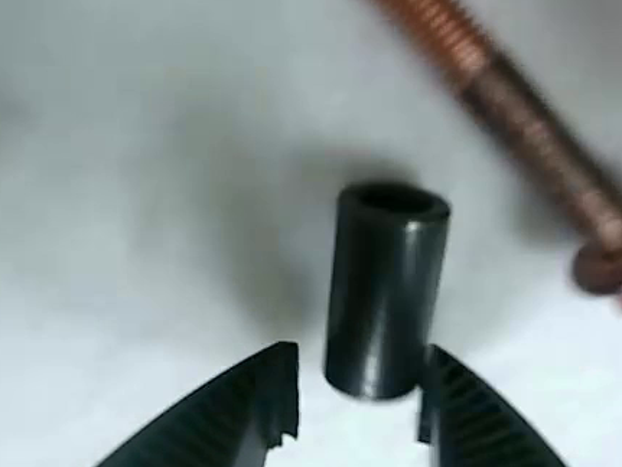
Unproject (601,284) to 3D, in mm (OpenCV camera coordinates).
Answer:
(46, 8, 102)

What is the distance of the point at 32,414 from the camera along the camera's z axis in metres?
0.133

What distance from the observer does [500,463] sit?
0.093 m

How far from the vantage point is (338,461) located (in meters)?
0.134

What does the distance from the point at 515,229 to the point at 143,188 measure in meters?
0.065

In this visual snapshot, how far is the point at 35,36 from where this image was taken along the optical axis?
0.341 ft

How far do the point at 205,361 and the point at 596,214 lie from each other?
7.5cm

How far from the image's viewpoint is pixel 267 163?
0.361 feet

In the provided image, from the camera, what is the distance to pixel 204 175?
111mm

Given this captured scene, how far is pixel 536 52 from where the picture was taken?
101 millimetres

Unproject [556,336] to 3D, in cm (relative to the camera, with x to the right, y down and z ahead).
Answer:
(4.6, 1.9, 12.0)

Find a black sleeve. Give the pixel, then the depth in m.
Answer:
(386, 290), 0.100 m

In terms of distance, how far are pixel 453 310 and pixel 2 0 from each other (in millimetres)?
89

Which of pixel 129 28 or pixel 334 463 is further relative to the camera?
pixel 334 463

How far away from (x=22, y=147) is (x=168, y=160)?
0.024 m

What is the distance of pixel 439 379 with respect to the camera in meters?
0.112

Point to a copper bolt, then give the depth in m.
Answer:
[513, 101], 0.094 m

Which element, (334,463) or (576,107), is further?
(334,463)
